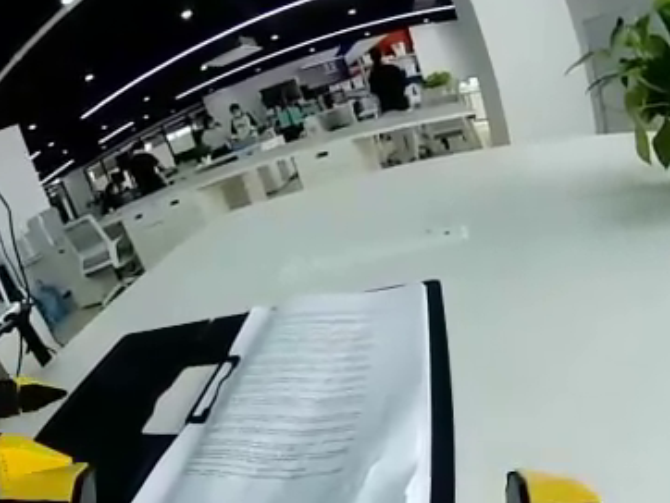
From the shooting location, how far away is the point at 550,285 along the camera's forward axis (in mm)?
361

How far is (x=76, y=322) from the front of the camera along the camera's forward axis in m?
2.957

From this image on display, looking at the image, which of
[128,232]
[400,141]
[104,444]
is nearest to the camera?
[104,444]

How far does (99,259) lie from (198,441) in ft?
10.625

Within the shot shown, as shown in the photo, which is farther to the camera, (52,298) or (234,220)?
(52,298)

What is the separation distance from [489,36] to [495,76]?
29.5 cm

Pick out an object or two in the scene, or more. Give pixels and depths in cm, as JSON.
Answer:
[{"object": "folder", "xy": [148, 376], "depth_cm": 41.9}]

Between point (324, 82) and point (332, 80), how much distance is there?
0.332 ft

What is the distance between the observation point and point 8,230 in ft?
10.241

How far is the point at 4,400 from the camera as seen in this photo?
18.6 cm

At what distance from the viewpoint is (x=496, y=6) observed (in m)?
2.129

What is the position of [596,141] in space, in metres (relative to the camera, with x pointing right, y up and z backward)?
(0.717, 0.325, -0.867)

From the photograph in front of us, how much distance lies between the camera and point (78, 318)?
3016mm

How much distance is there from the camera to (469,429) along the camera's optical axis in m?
0.235

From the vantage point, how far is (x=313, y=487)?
20.9cm

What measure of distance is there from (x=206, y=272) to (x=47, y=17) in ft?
10.717

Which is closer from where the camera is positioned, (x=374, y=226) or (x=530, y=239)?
(x=530, y=239)

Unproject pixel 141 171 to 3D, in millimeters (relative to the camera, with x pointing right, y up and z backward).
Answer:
(-2385, 1086, -4434)
